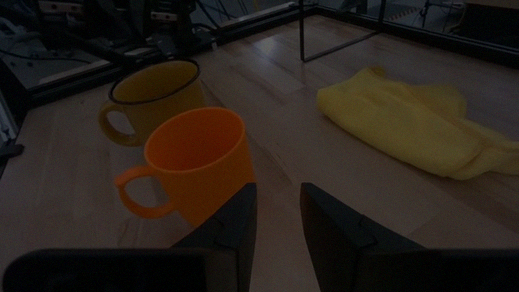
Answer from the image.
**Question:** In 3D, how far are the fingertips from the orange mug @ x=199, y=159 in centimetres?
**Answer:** The gap is 17.6 centimetres.

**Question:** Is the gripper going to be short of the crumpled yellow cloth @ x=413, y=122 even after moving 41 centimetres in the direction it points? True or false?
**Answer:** false

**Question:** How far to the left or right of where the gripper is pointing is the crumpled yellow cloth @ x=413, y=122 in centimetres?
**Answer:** Close to 15.7 centimetres to the right.

